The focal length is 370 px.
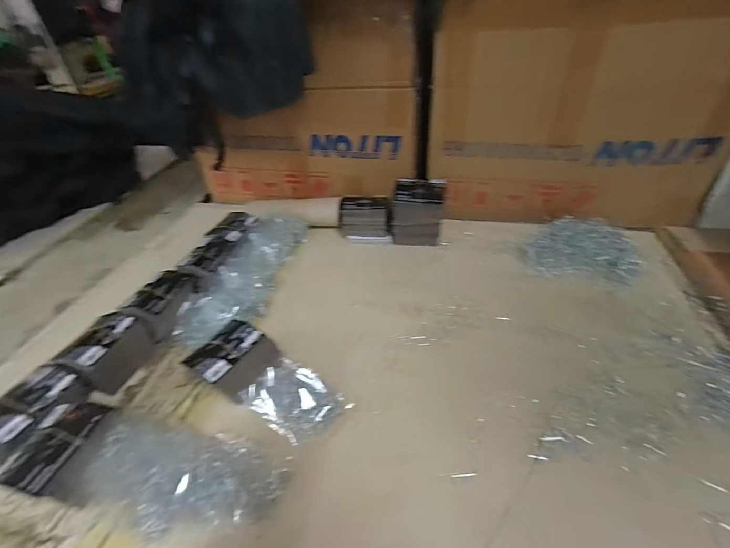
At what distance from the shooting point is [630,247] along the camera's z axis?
2.261ft

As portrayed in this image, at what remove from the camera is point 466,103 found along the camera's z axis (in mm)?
716

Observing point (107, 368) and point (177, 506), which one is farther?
point (107, 368)

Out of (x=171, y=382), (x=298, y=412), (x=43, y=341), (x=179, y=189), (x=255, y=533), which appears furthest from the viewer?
(x=179, y=189)

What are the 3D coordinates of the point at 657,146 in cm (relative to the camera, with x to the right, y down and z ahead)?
(55.3, -24.2, 69.1)

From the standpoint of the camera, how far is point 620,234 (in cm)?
72.3

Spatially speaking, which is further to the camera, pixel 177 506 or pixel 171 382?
pixel 171 382

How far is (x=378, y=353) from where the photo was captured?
606mm

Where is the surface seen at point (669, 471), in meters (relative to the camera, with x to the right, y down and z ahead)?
(0.358, 0.233, 0.431)

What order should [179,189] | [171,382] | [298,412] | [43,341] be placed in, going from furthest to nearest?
[179,189] > [43,341] > [171,382] > [298,412]

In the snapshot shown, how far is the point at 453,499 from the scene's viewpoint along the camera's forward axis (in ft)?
1.386

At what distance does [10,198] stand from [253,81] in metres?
0.662

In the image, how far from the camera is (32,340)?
63.6 cm

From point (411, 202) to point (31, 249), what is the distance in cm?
90.0

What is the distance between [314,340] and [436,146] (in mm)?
493

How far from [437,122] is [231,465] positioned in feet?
2.330

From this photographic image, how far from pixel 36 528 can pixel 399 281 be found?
611 mm

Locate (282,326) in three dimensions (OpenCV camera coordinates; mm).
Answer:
(-150, 96, 663)

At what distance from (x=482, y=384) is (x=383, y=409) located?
0.519 ft

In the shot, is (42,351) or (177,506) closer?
(177,506)

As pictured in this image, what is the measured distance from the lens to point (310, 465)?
45.2cm

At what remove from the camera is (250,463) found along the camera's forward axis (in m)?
0.447

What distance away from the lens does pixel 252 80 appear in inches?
27.81
